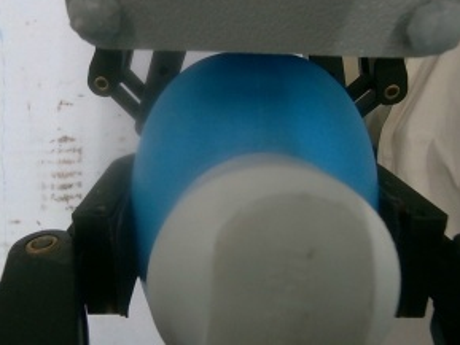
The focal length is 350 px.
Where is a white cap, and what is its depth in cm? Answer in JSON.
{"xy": [272, 269], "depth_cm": 5.8}
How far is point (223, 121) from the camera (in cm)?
7.5
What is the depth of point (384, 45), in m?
0.063
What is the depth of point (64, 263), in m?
0.066
